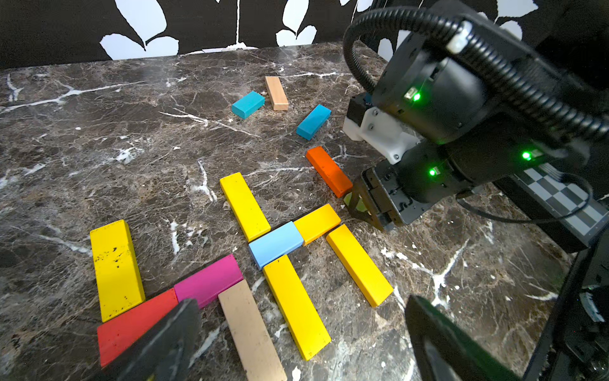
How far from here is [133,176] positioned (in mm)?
279

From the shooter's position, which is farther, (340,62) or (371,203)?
(340,62)

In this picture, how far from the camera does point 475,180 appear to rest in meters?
0.173

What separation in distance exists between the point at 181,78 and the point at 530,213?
0.688 metres

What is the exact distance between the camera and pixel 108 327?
0.592 feet

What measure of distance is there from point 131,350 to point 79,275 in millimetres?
221

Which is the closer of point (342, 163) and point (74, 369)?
point (74, 369)

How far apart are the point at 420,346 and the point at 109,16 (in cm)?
61.8

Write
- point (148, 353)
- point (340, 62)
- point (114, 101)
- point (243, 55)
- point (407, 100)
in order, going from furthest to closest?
point (340, 62), point (243, 55), point (114, 101), point (407, 100), point (148, 353)

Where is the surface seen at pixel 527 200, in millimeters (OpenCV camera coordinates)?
(407, 27, 380)

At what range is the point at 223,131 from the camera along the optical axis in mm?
357

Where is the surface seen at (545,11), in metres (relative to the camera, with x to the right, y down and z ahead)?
(0.509, -0.333, 0.439)

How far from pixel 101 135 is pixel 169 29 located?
289mm

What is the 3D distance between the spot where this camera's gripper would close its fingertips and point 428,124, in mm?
134

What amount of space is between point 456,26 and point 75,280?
354mm

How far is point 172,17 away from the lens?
0.447 metres

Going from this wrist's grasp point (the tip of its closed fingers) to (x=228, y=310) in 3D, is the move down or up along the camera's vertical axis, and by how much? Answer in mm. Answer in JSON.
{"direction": "down", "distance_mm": 63}

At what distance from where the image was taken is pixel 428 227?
0.327 m

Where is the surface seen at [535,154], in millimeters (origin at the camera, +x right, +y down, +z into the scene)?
(152, -18, 137)

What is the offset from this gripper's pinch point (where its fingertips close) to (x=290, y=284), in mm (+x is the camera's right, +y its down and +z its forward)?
(-10, 49, 134)

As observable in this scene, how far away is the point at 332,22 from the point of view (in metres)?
0.661

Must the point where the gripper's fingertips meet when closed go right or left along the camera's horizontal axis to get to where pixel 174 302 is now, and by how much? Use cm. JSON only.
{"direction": "left", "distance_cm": 11.6}

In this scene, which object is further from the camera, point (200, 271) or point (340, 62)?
point (340, 62)

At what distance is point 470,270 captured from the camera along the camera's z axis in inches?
11.77

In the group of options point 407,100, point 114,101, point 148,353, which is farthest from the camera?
point 114,101

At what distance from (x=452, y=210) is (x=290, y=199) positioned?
0.274 metres

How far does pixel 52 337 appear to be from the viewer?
181 mm
